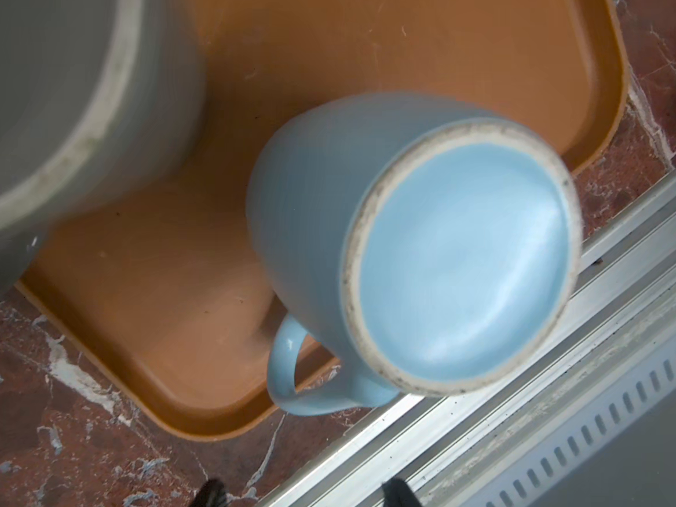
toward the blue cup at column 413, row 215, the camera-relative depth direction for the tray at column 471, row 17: closer
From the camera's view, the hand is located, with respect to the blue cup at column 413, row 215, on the left.
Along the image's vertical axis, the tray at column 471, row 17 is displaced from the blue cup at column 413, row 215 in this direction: up.
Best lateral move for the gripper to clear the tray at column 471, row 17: left.
